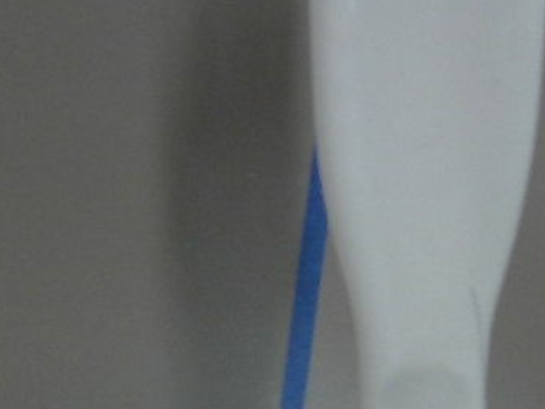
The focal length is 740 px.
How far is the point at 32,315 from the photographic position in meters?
0.309

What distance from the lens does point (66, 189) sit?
0.296m

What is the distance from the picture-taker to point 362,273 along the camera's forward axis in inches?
5.33

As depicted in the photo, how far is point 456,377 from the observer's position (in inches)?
5.26

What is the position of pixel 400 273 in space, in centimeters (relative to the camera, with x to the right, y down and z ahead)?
(2.3, 1.3, 13.3)

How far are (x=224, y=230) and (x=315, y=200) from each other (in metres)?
0.038

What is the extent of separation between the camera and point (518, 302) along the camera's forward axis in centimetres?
31.1

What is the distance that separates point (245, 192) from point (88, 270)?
0.069 metres

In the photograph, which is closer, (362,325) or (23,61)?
(362,325)

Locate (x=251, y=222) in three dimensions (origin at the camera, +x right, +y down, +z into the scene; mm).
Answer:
(-8, 7, 301)

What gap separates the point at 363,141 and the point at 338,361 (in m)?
0.200

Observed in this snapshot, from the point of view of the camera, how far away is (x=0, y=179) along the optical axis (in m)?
0.295

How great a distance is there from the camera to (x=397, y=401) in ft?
0.438

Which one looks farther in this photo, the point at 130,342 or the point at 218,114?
the point at 130,342

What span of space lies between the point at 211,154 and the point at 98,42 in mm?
59

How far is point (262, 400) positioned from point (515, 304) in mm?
115

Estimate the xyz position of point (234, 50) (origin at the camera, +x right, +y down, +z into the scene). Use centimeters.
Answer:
(-1.5, -5.9, 28.3)

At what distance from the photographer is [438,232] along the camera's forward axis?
132 mm

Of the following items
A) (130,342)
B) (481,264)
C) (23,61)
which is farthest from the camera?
(130,342)

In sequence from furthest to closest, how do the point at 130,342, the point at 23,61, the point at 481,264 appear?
the point at 130,342, the point at 23,61, the point at 481,264

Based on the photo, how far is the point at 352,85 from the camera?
0.132 metres

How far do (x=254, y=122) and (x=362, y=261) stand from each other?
0.535ft

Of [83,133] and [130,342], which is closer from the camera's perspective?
[83,133]
